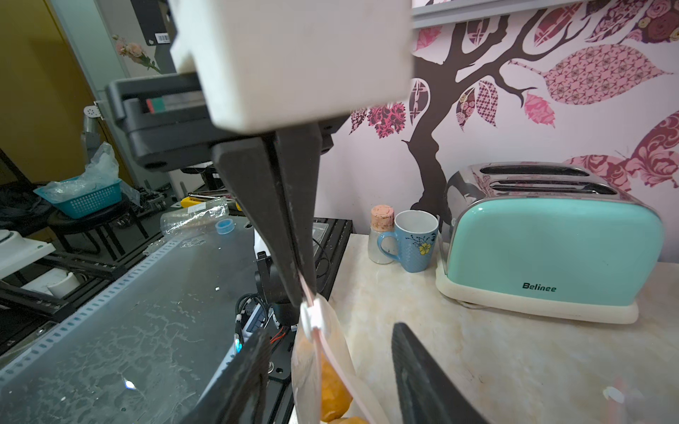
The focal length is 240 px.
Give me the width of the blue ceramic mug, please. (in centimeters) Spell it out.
Nine centimetres

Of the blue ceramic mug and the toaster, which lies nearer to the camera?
The toaster

